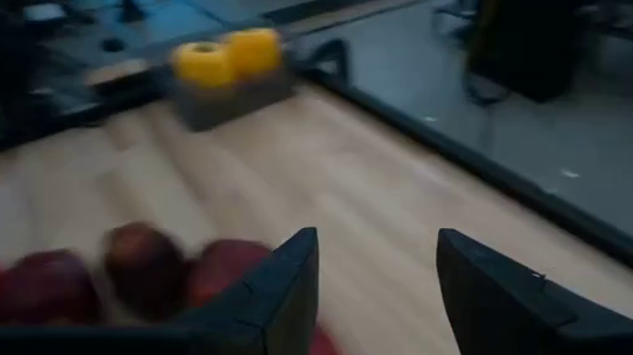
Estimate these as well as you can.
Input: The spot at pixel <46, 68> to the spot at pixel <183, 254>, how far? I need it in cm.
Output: 45 cm.
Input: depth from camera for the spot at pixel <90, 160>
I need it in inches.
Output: 19 in.
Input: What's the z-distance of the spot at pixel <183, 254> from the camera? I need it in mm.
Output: 322 mm.
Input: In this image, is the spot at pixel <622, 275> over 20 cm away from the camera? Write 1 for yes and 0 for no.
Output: 1
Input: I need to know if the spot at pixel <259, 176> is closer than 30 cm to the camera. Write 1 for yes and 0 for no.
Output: 0
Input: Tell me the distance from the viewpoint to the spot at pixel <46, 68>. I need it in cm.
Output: 59 cm.
